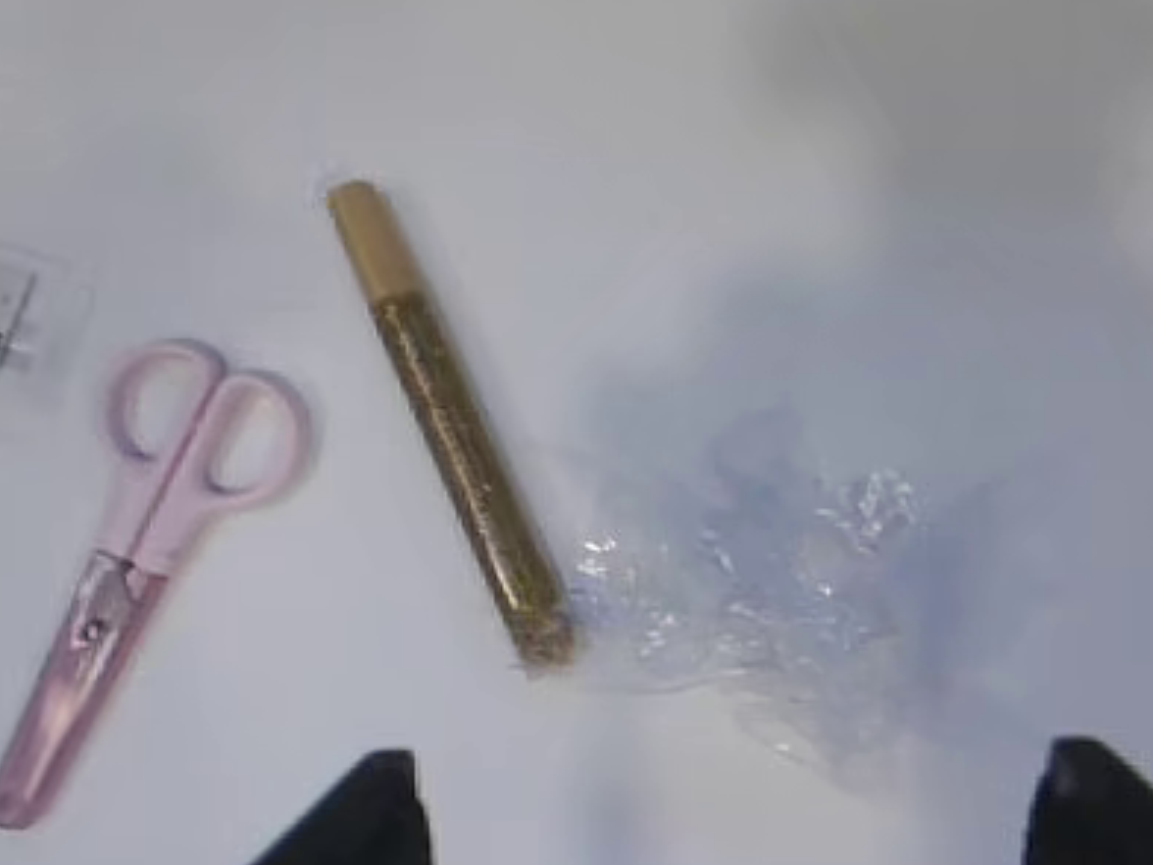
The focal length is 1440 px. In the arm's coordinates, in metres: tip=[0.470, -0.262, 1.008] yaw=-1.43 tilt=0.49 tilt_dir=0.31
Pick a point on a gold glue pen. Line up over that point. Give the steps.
Gold glue pen: pixel (501, 531)
Going straight down, the gripper lands at: (786, 643)
Gap right in the picture ~ -0.066 m
Gap up in the picture ~ 0.027 m
Picture right, in the arm's axes = (cos(yaw), sin(yaw)) = (cos(-1.43), sin(-1.43)) = (0.140, -0.990)
Picture up, in the arm's axes = (-sin(yaw), cos(yaw)) = (0.990, 0.140)
Move = gap right * picture right + gap up * picture up = -0.066 * (0.140, -0.990) + 0.027 * (0.990, 0.140) = (0.017, 0.069) m
New position = tip + move = (0.470, -0.262) + (0.017, 0.069) = (0.487, -0.193) m
Length of the move = sqrt(0.017**2 + 0.069**2) = 0.071 m
Lined up before moving (within 0.02 m)? 0.071 >= 0.02, so no
